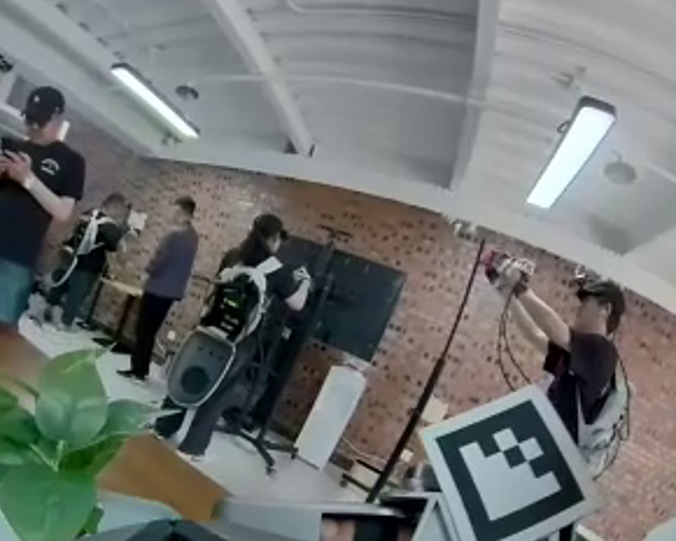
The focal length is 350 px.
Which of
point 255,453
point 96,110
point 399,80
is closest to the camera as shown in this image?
point 255,453

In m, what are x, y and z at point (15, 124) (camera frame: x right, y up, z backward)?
(-2.545, 1.456, -2.135)

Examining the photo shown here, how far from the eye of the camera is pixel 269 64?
2679 millimetres

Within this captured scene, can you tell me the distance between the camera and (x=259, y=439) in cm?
235.0

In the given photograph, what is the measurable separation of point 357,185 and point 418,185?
57.8 cm

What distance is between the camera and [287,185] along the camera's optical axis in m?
3.914

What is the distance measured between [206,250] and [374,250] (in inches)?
70.99

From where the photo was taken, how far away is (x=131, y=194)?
4237 millimetres

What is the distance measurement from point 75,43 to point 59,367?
11.978 ft

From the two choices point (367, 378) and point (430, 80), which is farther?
point (367, 378)

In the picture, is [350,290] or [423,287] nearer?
[350,290]

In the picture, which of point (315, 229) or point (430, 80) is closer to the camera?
point (430, 80)

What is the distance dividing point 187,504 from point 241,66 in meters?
3.374

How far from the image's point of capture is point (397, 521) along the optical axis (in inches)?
5.77

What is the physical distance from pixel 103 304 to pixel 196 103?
2679 mm

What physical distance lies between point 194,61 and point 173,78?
0.434 metres

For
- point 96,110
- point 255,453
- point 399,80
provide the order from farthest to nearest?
point 96,110 → point 399,80 → point 255,453

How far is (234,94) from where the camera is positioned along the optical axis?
3.379 meters

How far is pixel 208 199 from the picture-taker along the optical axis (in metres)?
4.041

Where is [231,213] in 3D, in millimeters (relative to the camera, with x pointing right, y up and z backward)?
(-1147, 674, -3936)

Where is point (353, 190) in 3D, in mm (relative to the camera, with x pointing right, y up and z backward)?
(168, 801, -3773)

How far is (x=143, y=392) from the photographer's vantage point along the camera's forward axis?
8.269ft

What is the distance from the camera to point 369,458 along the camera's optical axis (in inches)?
119.85
